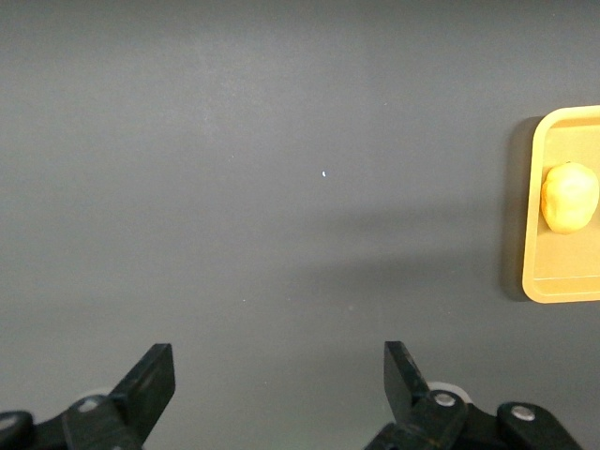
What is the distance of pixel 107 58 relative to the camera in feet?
1.53

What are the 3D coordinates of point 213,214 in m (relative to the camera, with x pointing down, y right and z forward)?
(-0.021, -0.127, 0.514)

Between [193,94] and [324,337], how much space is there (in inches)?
15.54

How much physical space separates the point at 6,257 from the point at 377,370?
587mm

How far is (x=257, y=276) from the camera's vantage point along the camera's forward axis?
53.5 centimetres

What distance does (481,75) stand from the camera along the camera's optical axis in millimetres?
464

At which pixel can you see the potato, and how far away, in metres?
[568,195], 0.450 metres

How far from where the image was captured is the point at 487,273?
1.733 feet

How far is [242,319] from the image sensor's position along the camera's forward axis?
1.812 ft

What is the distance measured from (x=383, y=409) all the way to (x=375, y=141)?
0.42 metres

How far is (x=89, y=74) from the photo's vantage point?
18.56 inches

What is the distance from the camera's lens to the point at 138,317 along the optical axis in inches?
21.83

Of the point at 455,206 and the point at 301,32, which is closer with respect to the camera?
the point at 301,32

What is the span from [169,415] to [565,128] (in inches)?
28.69

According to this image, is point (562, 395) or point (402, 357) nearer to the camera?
point (402, 357)

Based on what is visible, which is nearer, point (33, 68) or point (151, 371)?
point (151, 371)

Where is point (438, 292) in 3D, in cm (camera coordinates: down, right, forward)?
(9.3, 20.0, 53.7)

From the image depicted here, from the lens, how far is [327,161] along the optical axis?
494 mm
